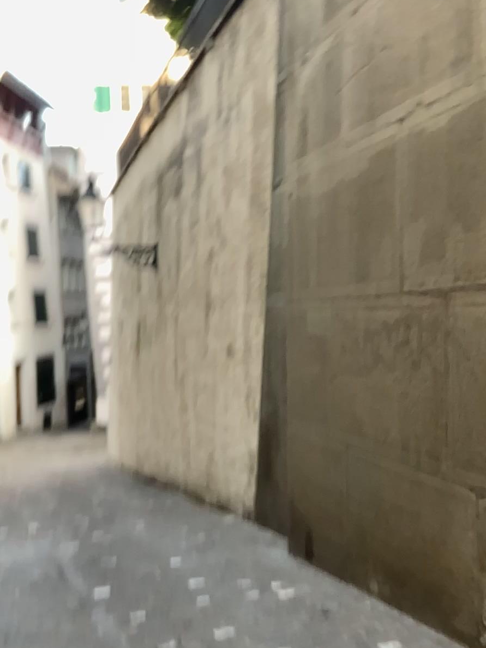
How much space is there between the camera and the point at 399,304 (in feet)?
14.2

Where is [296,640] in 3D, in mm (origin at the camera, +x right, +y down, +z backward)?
(253, 1504, -4114)

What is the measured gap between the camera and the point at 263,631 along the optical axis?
4.31 m

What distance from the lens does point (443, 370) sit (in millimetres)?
3918

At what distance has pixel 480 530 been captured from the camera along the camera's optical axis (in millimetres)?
3674

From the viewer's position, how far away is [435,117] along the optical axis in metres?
3.89

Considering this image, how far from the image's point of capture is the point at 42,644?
177 inches

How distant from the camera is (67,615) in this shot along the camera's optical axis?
499 centimetres

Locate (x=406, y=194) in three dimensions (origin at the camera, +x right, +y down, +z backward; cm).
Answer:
(79, -62, -419)

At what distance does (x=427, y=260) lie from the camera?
13.2 ft

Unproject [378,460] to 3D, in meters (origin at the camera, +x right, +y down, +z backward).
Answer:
(0.74, 0.74, -4.71)

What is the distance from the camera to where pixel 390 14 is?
4334mm

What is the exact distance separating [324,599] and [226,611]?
544 mm
